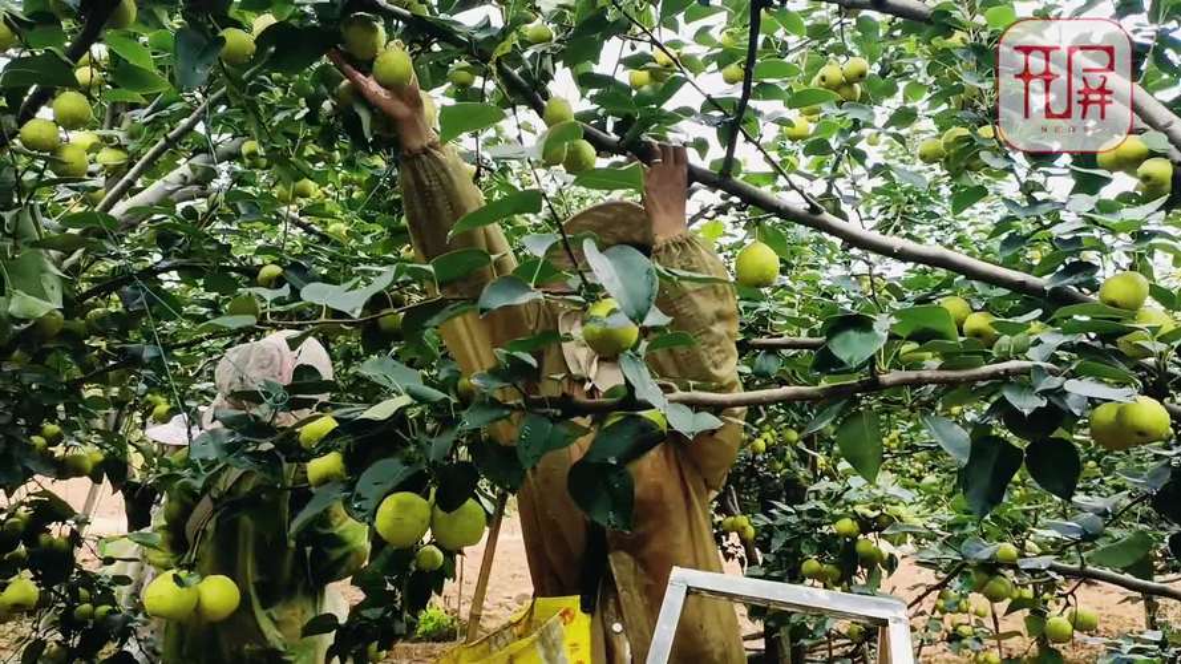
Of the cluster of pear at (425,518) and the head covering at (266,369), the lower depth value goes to the cluster of pear.
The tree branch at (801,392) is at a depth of 1.5m.
